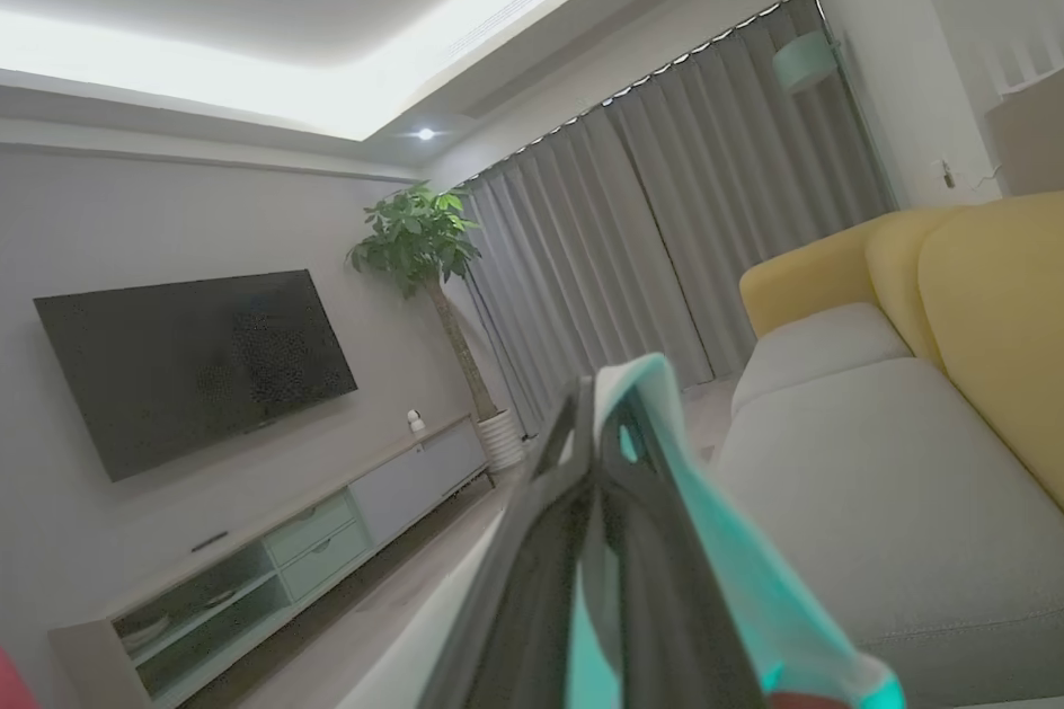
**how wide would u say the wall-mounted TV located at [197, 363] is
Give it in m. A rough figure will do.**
~0.73 metres

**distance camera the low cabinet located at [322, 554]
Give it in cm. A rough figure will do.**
~232 centimetres

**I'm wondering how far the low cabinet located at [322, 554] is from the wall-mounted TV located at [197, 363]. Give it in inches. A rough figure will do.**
~40 inches

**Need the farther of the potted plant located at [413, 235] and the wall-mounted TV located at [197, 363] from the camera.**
The potted plant

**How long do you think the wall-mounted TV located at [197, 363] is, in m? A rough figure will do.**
~1.22 metres

